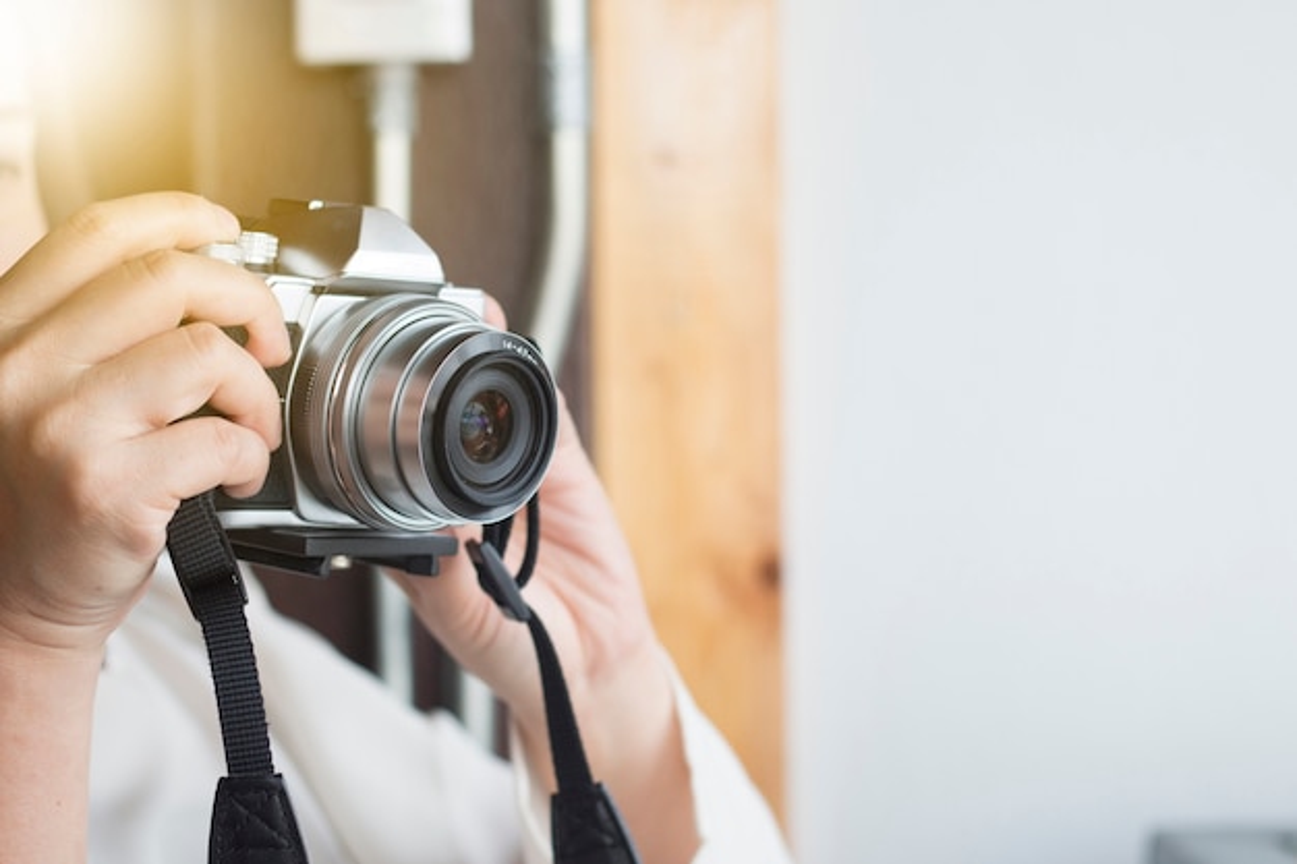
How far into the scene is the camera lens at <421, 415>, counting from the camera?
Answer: About 20.8in.
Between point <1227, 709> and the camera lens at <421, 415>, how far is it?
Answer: About 12.3in.
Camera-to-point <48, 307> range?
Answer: About 20.1in.
